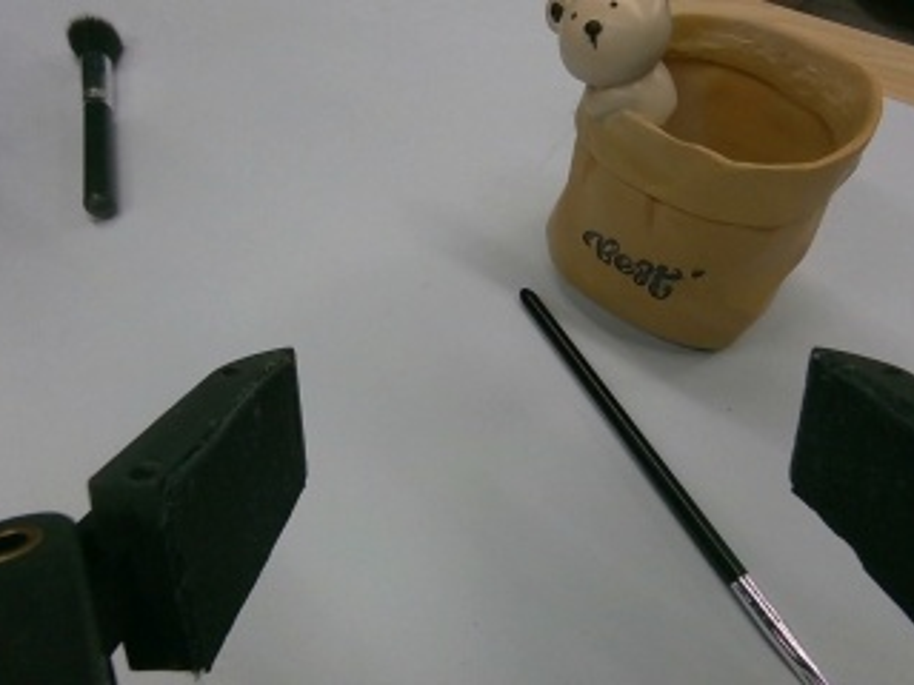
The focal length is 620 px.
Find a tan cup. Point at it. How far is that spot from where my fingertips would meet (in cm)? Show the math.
Where the fingertips would meet: pixel (541, 389), depth ≈ 11.2 cm
Tan cup: pixel (692, 198), depth ≈ 15.8 cm
Forward = object depth − fingertip depth = 15.8 − 11.2 = 4.6 cm
Right of the fingertips ≈ 4.2 cm
Down from the fingertips ≈ -4.5 cm
Distance = √(forward² + right² + down²) = √(4.6² + 4.2² + (-4.5)²) = 7.7 cm
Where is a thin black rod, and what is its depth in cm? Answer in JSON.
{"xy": [724, 560], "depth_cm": 16.4}
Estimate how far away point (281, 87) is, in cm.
30.8
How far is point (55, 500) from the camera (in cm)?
18.3
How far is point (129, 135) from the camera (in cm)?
28.9
